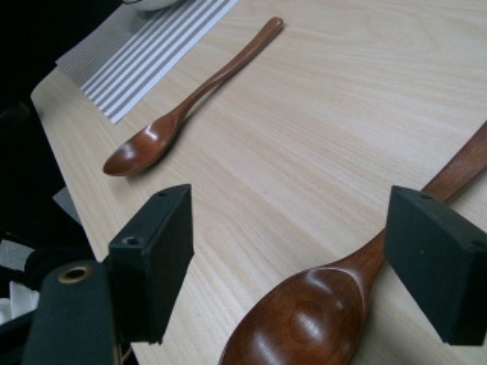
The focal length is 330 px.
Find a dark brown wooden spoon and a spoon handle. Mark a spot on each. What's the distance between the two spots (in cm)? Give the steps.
Dark brown wooden spoon: pixel (300, 327), depth ≈ 13.2 cm
Spoon handle: pixel (274, 26), depth ≈ 26.5 cm
Difference in the image plane ≈ 18.3 cm
Depth difference = 26.5 - 13.2 = 13.3 cm
Distance = sqrt(difference in the image plane^2 + depth difference^2) = sqrt(18.3^2 + 13.3^2) = 22.6 cm
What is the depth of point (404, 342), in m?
0.119
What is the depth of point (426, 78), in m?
0.177
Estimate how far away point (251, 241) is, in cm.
17.4
